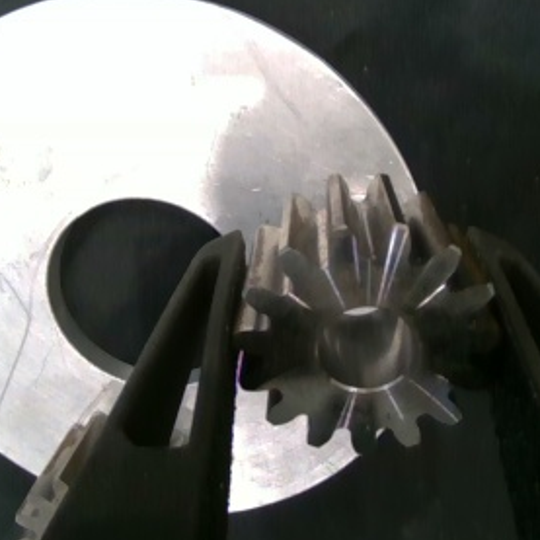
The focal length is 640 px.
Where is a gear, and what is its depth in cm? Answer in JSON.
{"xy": [355, 318], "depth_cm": 9.6}
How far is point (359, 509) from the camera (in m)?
0.185
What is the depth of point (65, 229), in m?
0.152
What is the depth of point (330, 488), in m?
0.183
